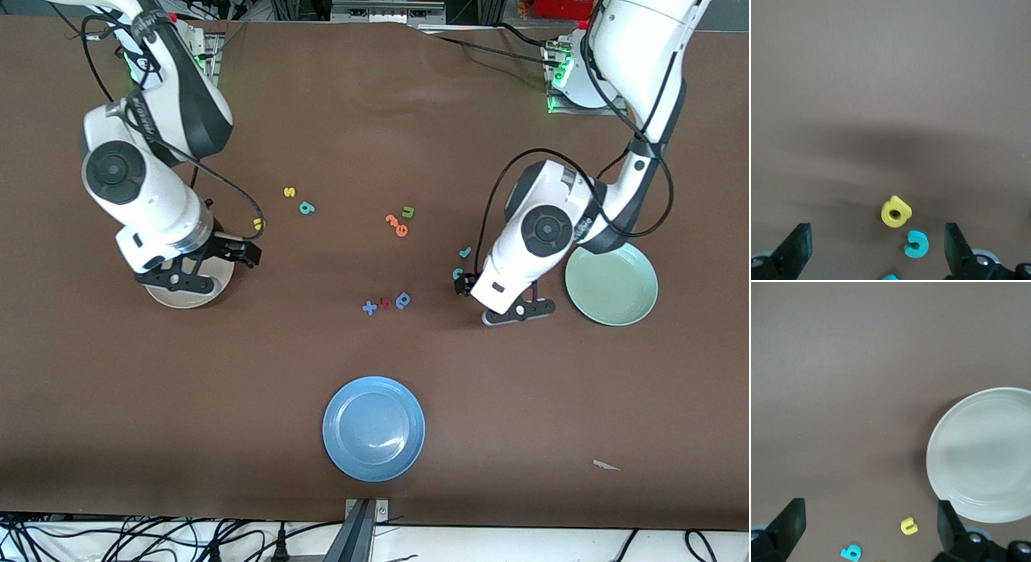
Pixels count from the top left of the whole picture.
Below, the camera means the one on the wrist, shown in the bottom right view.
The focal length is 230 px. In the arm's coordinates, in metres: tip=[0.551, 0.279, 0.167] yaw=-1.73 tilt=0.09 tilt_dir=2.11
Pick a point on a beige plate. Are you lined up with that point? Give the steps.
Beige plate: at (1000, 453)
Spot straight below the gripper: (888, 441)
Error right in the image ≈ 0.165 m
Error up in the image ≈ -0.017 m
Image right, in the arm's axes = (cos(yaw), sin(yaw)) = (cos(-1.73), sin(-1.73)) = (-0.159, -0.987)
Image up, in the arm's axes = (-sin(yaw), cos(yaw)) = (0.987, -0.159)
Move = error right × image right + error up × image up = 0.165 × (-0.159, -0.987) + (-0.017) × (0.987, -0.159) = (-0.043, -0.160) m
New position = tip + move = (0.551, 0.279) + (-0.043, -0.160) = (0.508, 0.119) m
Distance to move = √((-0.043)² + (-0.160)²) = 0.166 m
Lined up (within 0.02 m)? 0.166 ≥ 0.02, so no
